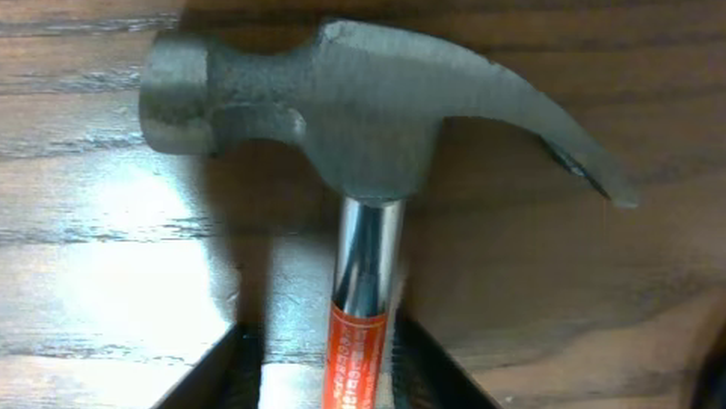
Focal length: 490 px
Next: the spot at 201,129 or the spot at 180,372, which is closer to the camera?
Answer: The spot at 201,129
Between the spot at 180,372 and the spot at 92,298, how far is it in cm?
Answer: Around 2.4cm
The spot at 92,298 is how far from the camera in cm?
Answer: Around 8.9cm
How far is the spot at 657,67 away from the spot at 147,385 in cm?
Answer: Around 11.0cm
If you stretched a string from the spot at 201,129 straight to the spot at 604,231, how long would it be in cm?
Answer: Around 7.1cm
